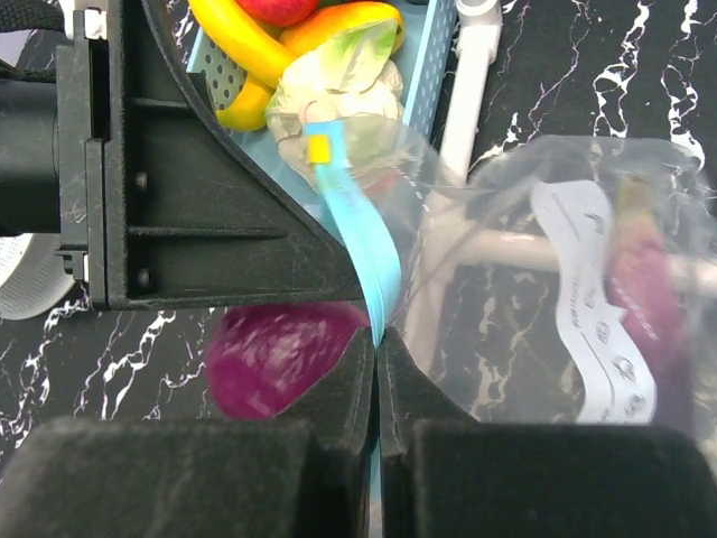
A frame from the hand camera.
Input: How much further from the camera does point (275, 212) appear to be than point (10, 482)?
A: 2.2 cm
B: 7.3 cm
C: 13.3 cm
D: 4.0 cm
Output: C
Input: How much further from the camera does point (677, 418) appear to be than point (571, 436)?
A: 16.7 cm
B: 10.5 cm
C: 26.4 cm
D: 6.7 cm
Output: C
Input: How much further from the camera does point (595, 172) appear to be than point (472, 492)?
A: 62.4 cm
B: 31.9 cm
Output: B
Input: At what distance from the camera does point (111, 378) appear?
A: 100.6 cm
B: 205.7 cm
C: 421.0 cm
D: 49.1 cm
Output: D
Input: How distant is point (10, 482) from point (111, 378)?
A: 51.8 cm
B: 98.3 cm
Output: A
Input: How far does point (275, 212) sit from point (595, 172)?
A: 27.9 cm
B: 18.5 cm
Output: A
